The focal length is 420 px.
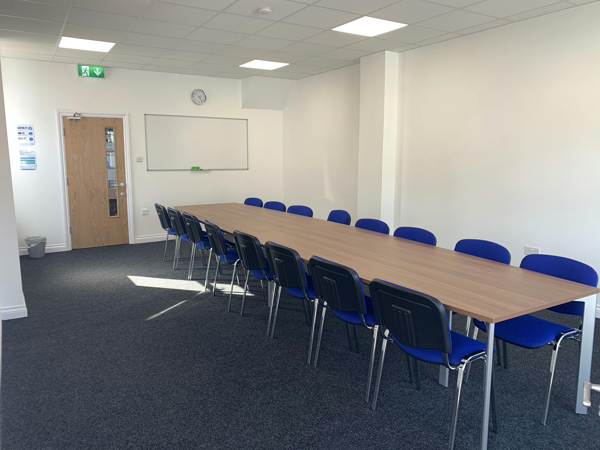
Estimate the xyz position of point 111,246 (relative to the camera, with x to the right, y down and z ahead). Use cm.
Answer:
(-334, 39, 742)

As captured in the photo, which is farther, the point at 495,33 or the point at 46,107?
the point at 46,107

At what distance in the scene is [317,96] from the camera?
7934 mm

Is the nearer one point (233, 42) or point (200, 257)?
point (233, 42)

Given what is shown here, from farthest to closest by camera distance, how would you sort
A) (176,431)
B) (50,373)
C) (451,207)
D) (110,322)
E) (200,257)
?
(200,257) > (451,207) > (110,322) > (50,373) > (176,431)

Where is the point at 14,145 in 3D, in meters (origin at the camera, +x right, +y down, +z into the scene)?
(-4.44, -1.24, 6.51)

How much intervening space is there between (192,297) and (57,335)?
139cm

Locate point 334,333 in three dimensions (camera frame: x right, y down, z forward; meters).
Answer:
(0.31, 0.96, 3.71)

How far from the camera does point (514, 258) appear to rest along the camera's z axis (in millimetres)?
4941

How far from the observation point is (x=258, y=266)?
3.68 meters

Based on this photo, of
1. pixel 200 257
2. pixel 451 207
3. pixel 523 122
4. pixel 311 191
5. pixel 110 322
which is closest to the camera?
pixel 110 322

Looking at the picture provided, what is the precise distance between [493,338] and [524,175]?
10.7 feet

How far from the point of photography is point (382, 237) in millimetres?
4098

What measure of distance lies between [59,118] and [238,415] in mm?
6262

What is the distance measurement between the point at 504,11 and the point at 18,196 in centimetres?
716

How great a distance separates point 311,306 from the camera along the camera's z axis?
442cm

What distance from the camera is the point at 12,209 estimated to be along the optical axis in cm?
392

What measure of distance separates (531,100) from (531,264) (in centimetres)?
247

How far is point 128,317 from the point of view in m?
4.08

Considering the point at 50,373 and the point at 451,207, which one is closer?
the point at 50,373

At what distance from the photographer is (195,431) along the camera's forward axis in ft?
7.76

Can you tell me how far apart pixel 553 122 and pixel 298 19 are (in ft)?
9.66

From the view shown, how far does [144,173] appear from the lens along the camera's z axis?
7668mm
